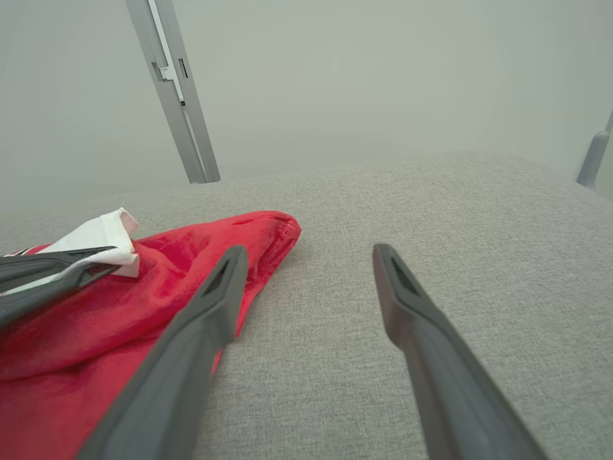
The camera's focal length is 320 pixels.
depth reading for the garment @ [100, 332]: 184 mm
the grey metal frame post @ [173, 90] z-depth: 645 mm
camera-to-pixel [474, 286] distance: 233 mm
